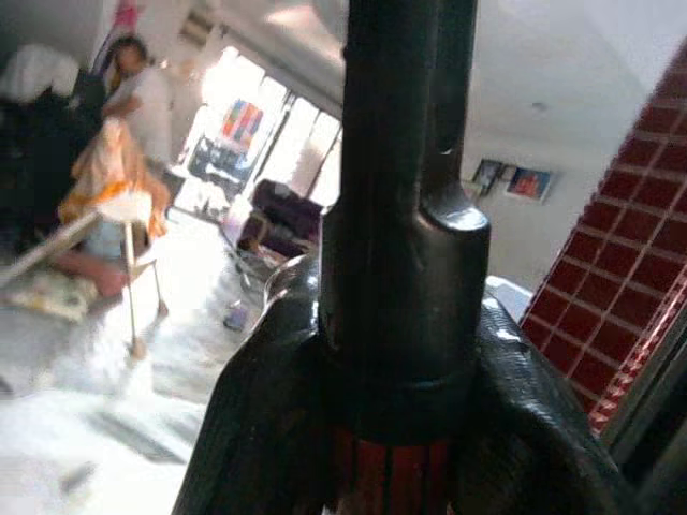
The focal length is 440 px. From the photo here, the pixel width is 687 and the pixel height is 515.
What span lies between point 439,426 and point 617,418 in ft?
2.095

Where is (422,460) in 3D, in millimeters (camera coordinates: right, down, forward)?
(11, 29, 62)

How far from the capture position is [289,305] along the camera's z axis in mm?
70

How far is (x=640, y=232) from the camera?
58.1 cm

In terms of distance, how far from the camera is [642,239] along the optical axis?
576 millimetres

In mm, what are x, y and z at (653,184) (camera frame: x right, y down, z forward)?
(417, -97, 586)

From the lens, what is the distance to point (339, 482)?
0.217 feet

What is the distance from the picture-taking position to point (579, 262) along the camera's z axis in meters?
0.632

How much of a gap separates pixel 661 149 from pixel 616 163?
55mm

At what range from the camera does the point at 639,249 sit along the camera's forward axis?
1.892 feet

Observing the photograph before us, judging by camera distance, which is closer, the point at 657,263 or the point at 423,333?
the point at 423,333

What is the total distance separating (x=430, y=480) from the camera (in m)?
0.064

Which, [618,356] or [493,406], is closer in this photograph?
[493,406]

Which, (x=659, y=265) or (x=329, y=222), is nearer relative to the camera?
(x=329, y=222)

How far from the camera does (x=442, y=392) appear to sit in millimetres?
59

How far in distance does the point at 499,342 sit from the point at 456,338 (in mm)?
11

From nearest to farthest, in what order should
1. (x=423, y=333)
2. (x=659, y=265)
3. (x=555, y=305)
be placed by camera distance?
(x=423, y=333) < (x=659, y=265) < (x=555, y=305)

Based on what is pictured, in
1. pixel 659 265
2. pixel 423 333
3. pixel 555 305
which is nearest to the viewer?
pixel 423 333

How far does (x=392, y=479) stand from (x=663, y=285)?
24.51 inches

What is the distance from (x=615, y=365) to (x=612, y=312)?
0.069 metres

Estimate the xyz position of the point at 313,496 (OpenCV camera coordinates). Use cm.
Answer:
(-0.4, 3.3, 6.0)

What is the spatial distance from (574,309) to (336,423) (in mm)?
647

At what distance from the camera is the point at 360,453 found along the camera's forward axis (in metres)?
0.063
